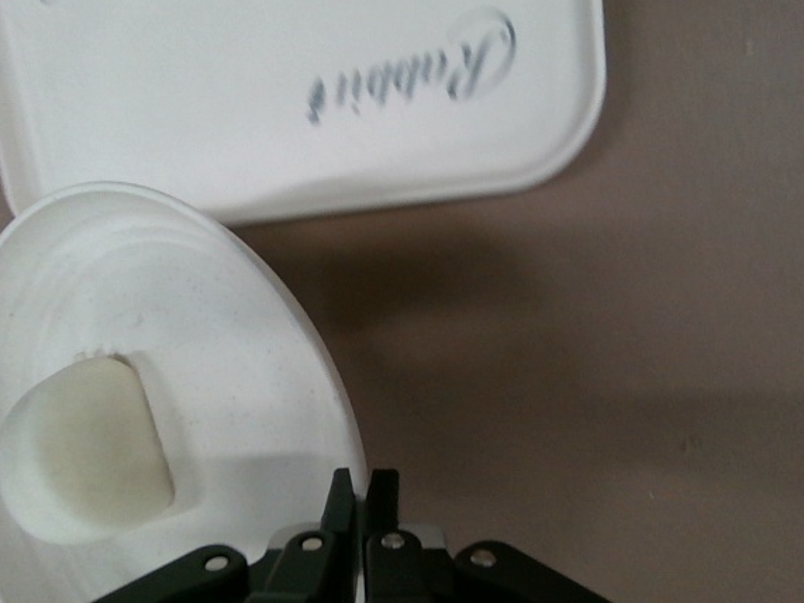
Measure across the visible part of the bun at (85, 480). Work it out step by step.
Physical size: about 5.6 cm
Endpoints: (48, 376), (107, 539)
Size in the image = sqrt((107 - 48)^2 + (539 - 376)^2) = 173 px
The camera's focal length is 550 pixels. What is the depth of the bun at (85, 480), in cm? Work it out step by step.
Depth = focal length * physical size / size in the image = 550 * 5.6 / 173 = 17.8 cm
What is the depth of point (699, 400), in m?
0.19
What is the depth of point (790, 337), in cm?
17.7
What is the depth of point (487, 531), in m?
0.23
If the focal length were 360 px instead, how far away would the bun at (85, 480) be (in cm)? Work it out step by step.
Depth = focal length * physical size / size in the image = 360 * 5.6 / 173 = 11.7 cm
